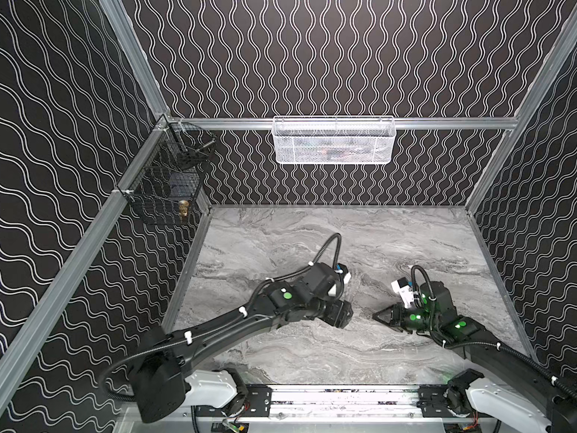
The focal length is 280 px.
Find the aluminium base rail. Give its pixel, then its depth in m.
(288, 403), 0.769 m
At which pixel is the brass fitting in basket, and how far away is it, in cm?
(183, 204), 82.4 cm
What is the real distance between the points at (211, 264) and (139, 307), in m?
0.268
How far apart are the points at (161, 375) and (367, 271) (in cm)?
74.1
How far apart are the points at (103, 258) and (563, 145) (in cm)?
125.2
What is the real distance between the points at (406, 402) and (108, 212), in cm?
91.5
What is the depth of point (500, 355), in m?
0.535
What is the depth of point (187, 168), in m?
0.939
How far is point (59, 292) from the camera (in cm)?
53.6
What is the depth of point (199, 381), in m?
0.530
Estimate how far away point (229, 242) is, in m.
1.095
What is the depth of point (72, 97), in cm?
59.6
